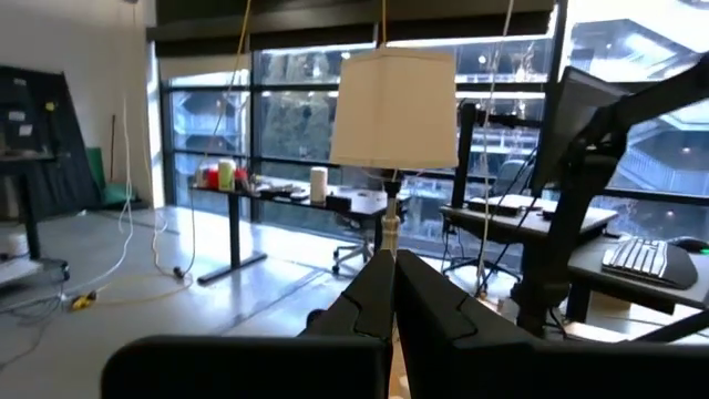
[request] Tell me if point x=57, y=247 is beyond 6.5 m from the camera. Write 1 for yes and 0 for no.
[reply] 0
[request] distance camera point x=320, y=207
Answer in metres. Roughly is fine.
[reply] 2.3 m
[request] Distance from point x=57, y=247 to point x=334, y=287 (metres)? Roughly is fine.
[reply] 2.8 m
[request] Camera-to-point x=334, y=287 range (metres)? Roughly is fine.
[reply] 3.0 m
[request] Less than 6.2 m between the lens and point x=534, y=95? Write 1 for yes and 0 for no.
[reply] 1
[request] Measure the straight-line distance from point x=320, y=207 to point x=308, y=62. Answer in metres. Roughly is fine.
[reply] 2.3 m
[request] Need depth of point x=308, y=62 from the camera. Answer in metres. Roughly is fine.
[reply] 4.0 m
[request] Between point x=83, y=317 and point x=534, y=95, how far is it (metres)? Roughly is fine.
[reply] 3.8 m
